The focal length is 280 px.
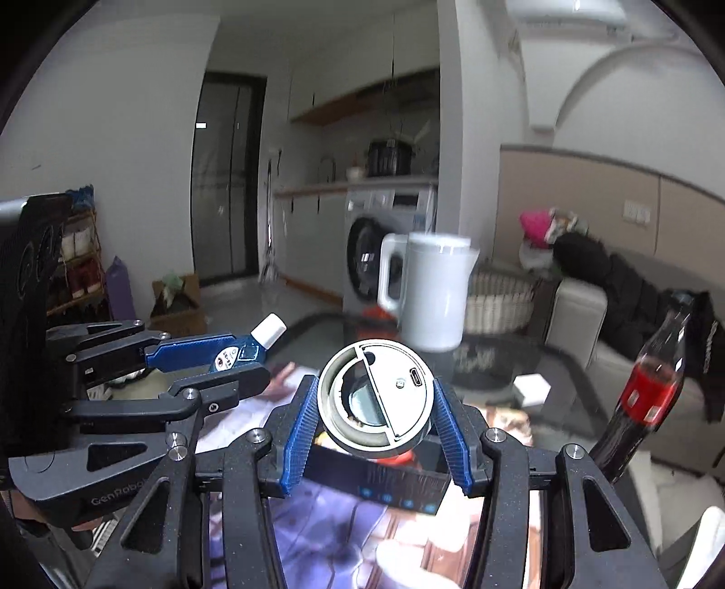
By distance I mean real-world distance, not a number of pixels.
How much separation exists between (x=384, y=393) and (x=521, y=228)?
169.1cm

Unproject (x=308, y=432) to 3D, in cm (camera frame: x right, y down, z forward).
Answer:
(-2.5, 4.4, 9.5)

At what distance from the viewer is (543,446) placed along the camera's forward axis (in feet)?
0.97

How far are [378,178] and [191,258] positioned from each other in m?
1.29

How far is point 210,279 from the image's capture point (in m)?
2.23

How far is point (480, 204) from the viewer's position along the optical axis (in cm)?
133.5

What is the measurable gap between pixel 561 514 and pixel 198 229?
2.68 meters

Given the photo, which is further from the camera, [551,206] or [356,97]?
[356,97]

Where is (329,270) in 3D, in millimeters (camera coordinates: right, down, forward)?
(-347, -331, 2057)

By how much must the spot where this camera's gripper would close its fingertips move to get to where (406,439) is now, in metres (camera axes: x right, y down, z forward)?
(0.011, 0.013, -0.026)

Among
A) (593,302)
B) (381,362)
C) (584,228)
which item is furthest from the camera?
(584,228)

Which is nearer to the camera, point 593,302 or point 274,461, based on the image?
point 274,461

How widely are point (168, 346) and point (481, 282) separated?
4.274 ft

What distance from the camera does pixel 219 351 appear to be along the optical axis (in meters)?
0.15

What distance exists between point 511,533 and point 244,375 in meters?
0.13

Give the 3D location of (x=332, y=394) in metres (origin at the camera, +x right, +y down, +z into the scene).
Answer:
(-0.018, 0.034, 0.114)

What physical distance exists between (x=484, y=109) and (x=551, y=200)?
2.112ft

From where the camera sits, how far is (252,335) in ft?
0.48

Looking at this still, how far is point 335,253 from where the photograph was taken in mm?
1955

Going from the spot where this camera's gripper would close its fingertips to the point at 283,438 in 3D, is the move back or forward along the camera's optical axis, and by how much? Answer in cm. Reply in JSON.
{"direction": "back", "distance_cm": 5.2}

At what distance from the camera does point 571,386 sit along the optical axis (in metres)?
0.43

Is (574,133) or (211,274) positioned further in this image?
(211,274)

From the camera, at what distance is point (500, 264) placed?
133.4 centimetres

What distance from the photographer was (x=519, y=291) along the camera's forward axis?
46.36 inches

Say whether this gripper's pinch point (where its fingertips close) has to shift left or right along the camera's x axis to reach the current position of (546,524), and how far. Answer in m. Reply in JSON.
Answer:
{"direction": "right", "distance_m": 0.051}

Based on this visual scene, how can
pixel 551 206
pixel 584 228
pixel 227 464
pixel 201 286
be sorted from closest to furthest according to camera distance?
pixel 227 464 < pixel 584 228 < pixel 551 206 < pixel 201 286

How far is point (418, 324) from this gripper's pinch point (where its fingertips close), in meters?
0.45
